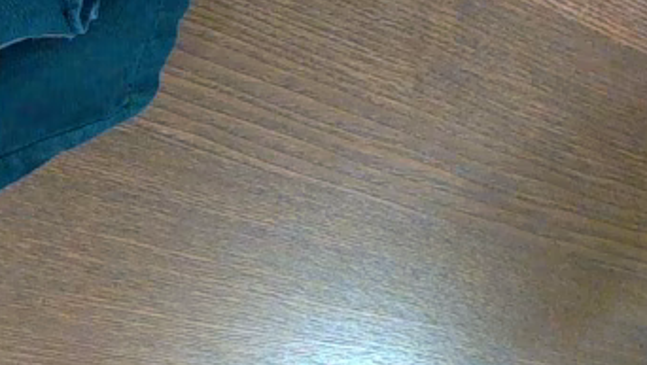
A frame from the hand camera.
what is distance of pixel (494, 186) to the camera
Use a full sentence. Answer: Pixel (494, 186) appears at a camera distance of 30.1 cm.
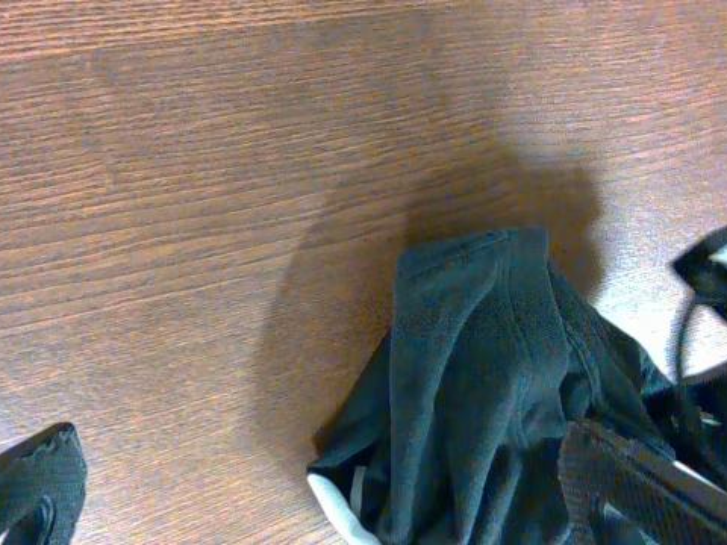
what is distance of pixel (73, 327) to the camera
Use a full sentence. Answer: Pixel (73, 327) appears at a camera distance of 20.0 cm.
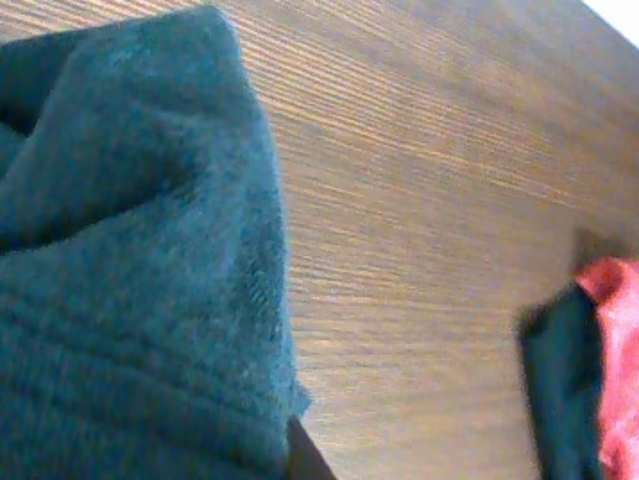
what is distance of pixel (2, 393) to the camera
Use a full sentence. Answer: Pixel (2, 393) appears at a camera distance of 6.8 cm.
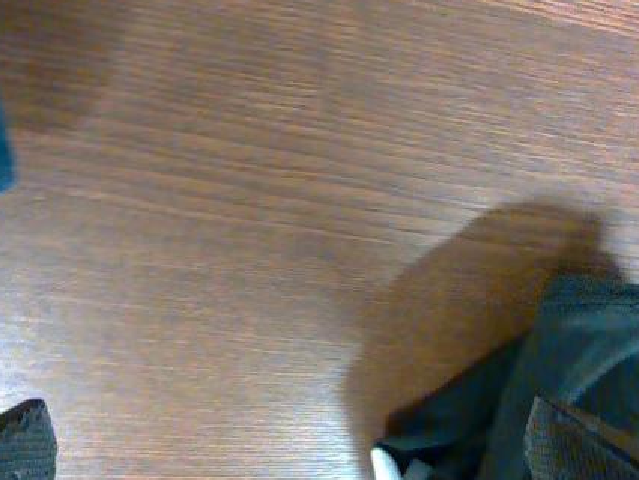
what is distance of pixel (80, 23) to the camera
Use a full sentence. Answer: Pixel (80, 23) appears at a camera distance of 18.3 cm.
